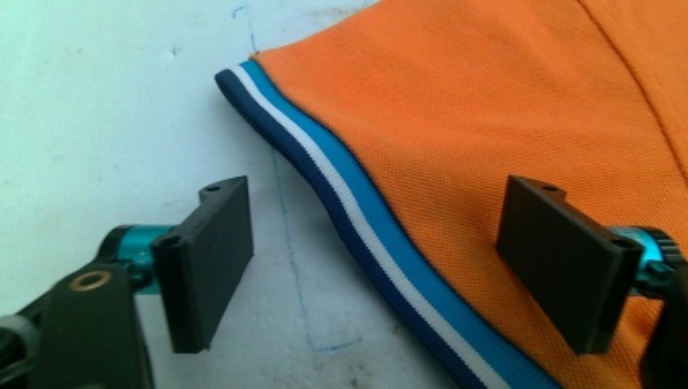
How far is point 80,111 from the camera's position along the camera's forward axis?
0.13 metres

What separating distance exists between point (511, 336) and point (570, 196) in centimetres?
4.9

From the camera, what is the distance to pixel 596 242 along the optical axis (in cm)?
6.2

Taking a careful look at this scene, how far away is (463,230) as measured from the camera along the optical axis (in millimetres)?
101

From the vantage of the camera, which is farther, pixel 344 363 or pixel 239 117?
pixel 239 117

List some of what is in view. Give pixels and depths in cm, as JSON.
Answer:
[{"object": "striped cuff", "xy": [357, 219], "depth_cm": 9.7}]

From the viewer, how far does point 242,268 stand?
3.75 inches

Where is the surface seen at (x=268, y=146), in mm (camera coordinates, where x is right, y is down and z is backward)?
(-26, -17, -123)

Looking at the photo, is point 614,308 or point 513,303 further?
point 513,303

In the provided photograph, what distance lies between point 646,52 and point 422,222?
12.3 centimetres

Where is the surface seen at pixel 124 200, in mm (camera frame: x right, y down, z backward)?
(-72, 2, -114)

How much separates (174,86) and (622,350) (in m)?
0.16

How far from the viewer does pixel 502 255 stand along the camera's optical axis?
0.311 feet

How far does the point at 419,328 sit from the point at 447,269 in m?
0.02

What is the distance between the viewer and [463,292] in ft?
0.30

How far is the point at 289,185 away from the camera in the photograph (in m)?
0.12

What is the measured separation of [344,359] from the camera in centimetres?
9.2

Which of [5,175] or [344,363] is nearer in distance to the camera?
[344,363]
